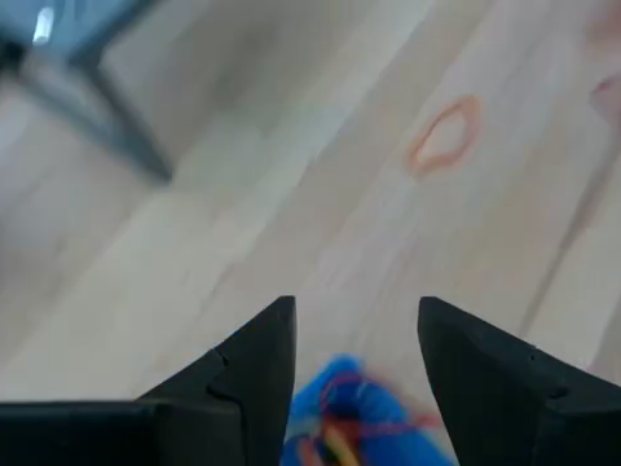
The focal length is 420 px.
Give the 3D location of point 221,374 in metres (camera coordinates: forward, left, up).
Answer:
(0.066, 0.014, -0.022)

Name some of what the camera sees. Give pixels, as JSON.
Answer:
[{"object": "orange rubber band", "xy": [444, 136]}]

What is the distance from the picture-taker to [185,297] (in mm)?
294

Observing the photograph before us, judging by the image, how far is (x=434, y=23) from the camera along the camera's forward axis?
37.1 centimetres

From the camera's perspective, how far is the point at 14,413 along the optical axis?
0.117 ft

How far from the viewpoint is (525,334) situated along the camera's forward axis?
268 millimetres

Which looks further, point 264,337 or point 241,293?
point 241,293

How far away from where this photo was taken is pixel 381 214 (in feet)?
1.01

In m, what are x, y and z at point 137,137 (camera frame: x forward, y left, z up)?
(0.285, 0.117, 0.064)

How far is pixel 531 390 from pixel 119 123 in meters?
0.27

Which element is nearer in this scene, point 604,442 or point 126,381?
point 604,442

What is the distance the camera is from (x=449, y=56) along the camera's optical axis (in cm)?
35.6

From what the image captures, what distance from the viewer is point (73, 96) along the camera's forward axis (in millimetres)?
369

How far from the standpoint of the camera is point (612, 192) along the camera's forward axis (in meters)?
0.30

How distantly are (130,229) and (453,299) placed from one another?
0.785ft

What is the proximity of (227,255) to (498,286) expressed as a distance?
190mm

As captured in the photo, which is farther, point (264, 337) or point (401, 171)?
point (401, 171)

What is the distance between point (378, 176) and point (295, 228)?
0.07 m
